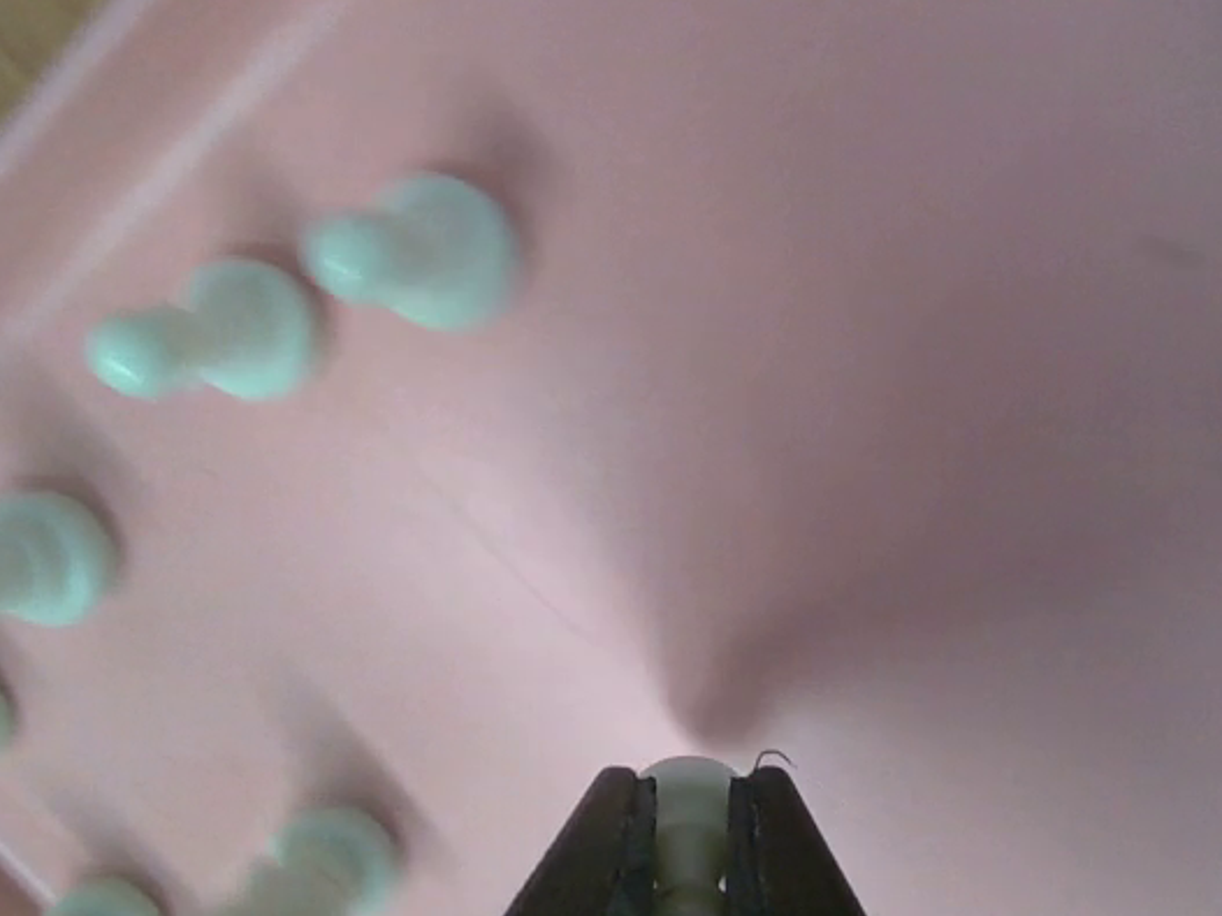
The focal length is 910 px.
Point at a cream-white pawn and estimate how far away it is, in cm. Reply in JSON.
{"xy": [246, 330], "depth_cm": 9.7}
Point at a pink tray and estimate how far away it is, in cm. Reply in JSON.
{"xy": [942, 427], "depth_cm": 9.8}
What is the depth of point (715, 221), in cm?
9.5
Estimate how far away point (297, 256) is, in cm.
10.2
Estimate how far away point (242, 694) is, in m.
0.12
